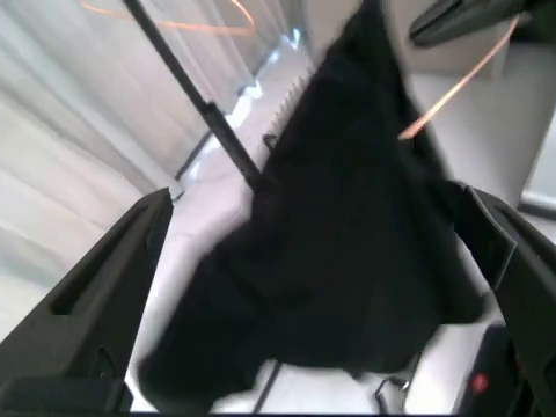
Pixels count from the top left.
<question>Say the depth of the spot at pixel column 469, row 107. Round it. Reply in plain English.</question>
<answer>The camera is 1.4 metres from the spot at pixel column 469, row 107.</answer>
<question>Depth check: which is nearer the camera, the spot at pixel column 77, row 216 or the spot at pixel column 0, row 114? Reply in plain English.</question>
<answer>Going with the spot at pixel column 0, row 114.</answer>
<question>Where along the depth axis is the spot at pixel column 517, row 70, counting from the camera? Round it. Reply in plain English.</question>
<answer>About 1.4 metres.</answer>
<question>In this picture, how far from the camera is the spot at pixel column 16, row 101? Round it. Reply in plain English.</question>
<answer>The depth is 1.1 metres.</answer>
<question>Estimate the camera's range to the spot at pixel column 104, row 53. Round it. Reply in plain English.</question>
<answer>About 1.3 metres.</answer>
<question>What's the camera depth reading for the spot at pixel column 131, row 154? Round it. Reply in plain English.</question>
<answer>The depth is 1.4 metres.</answer>
